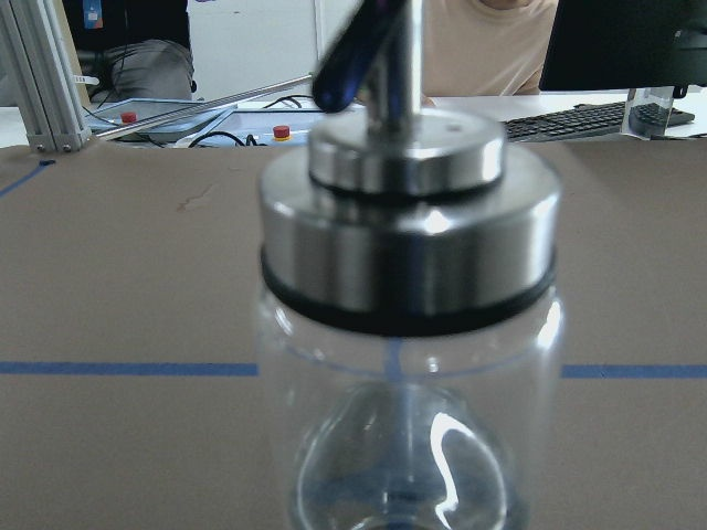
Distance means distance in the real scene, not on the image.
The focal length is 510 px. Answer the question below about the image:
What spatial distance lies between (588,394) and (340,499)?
0.151 meters

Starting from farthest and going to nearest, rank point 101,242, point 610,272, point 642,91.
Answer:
1. point 642,91
2. point 101,242
3. point 610,272

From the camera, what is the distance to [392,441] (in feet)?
0.577

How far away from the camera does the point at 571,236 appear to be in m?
0.414

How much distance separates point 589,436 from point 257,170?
1.420 ft

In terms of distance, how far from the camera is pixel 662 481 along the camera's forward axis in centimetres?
22.0

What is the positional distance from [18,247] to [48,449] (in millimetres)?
246

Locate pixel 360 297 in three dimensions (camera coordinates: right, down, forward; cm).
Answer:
(0.1, 0.6, 9.6)

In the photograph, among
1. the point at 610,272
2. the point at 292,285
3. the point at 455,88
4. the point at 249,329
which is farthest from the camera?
the point at 455,88

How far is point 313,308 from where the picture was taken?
10.2 cm

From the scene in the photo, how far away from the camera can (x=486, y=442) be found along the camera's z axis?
203 millimetres

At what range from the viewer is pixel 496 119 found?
1064mm

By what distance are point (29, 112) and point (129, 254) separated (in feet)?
1.060

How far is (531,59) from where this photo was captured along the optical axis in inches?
48.93

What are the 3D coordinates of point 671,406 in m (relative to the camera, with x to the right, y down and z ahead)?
(0.159, 0.072, 0.257)

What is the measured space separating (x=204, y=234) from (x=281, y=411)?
0.263 metres

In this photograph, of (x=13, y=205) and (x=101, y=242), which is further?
(x=13, y=205)

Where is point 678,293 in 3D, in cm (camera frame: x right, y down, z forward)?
(21.8, 2.0, 34.3)

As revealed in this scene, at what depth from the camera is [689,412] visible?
9.96 inches

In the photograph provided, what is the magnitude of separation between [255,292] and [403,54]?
0.294 metres

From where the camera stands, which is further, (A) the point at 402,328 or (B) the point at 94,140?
(B) the point at 94,140

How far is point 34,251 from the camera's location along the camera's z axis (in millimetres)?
417

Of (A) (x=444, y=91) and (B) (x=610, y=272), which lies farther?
(A) (x=444, y=91)
